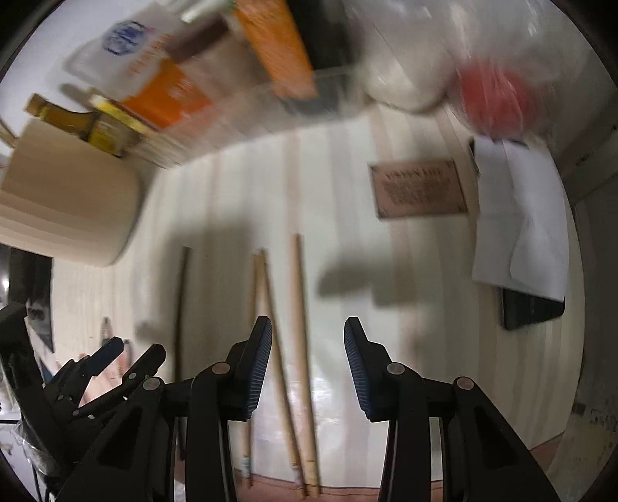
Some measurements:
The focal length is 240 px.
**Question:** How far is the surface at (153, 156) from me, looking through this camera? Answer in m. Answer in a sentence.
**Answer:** The surface at (153, 156) appears at a camera distance of 0.217m.

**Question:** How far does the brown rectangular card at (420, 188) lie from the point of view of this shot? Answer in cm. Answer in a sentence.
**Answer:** In camera coordinates, the brown rectangular card at (420, 188) has a depth of 16.8cm.

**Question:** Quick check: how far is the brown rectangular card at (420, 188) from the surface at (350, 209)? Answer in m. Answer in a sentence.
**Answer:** The straight-line distance between the brown rectangular card at (420, 188) and the surface at (350, 209) is 0.060m.

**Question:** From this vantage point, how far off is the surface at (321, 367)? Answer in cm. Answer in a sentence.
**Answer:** The estimated depth of the surface at (321, 367) from the camera is 16.8cm.

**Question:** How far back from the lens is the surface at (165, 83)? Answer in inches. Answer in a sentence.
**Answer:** The camera sees the surface at (165, 83) at a depth of 5.6in.

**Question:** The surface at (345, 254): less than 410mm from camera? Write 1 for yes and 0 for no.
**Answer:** 1

